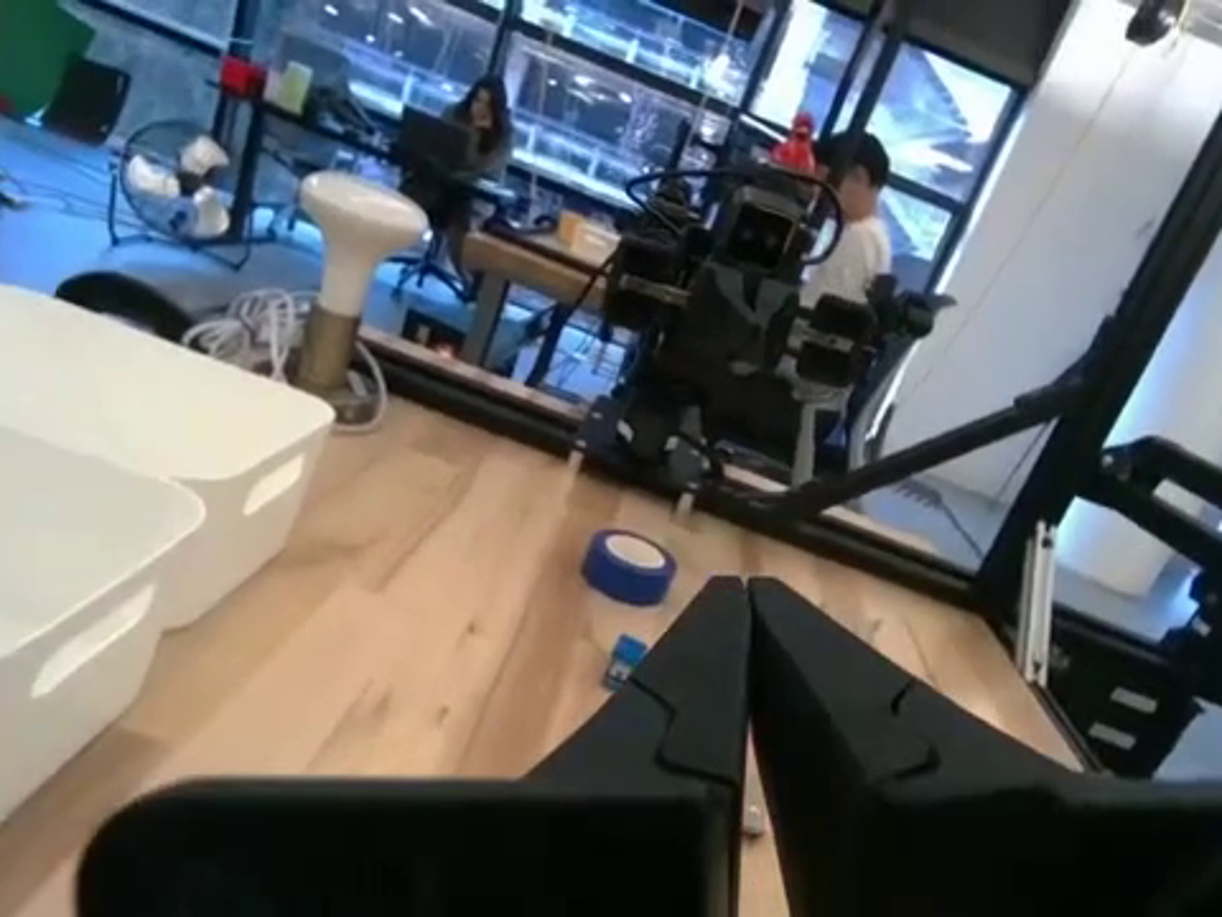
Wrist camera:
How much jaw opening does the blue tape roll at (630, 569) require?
5.9 cm
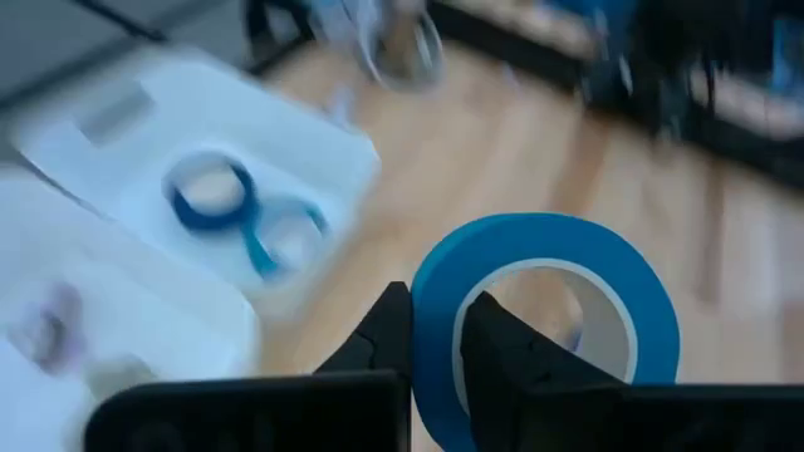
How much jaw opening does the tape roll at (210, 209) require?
6.0 cm
